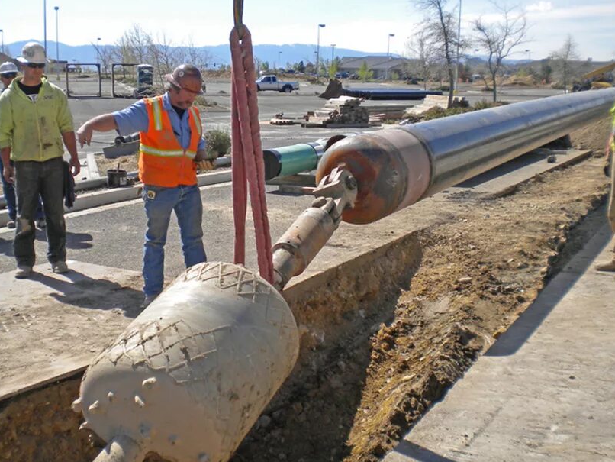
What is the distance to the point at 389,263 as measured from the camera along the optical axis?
6821mm

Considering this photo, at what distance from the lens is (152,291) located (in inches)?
190

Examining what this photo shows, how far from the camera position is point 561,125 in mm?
8550

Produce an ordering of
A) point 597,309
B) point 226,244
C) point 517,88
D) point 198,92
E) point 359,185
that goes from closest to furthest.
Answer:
1. point 359,185
2. point 198,92
3. point 597,309
4. point 226,244
5. point 517,88

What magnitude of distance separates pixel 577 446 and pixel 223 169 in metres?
9.01

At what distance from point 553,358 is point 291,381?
1807 millimetres

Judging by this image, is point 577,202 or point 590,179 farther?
point 590,179

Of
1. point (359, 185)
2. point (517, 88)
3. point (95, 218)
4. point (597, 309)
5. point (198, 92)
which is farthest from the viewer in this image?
point (517, 88)

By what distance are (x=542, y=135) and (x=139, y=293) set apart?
429cm

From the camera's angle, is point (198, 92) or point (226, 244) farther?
point (226, 244)

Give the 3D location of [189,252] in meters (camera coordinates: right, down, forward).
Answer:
(-0.84, 0.15, 4.98)

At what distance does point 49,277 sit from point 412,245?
11.8 feet

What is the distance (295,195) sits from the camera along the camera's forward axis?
9.78 metres

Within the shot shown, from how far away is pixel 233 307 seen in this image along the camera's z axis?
2.59 metres

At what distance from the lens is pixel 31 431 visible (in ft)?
11.9

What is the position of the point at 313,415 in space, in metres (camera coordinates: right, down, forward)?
(0.04, 1.25, 4.77)

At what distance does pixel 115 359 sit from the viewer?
238 cm

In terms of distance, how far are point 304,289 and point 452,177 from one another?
61.9 inches

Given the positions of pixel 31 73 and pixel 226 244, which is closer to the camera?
pixel 31 73

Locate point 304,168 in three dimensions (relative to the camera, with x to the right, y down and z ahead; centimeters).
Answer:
(-5, -87, 983)

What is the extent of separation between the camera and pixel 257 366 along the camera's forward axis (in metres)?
2.53

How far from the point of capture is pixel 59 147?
18.0 feet

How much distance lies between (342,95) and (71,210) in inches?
1064
